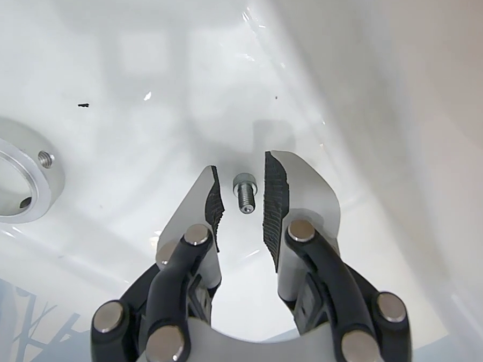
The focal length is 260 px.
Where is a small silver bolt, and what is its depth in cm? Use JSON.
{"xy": [244, 193], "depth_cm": 12.9}
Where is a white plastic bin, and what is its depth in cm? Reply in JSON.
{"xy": [418, 59], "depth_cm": 11.2}
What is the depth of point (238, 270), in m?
0.186
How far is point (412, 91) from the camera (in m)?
0.120
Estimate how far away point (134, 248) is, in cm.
16.2
